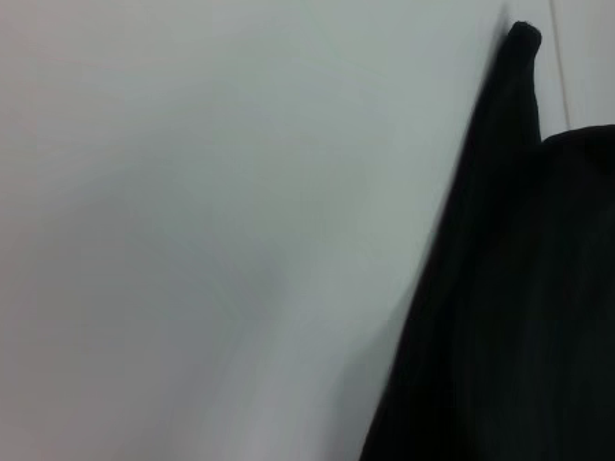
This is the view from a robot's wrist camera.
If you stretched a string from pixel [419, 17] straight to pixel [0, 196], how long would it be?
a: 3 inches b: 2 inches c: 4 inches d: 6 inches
d

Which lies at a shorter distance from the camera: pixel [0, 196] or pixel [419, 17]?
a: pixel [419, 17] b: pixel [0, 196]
b

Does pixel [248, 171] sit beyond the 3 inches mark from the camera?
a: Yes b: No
a

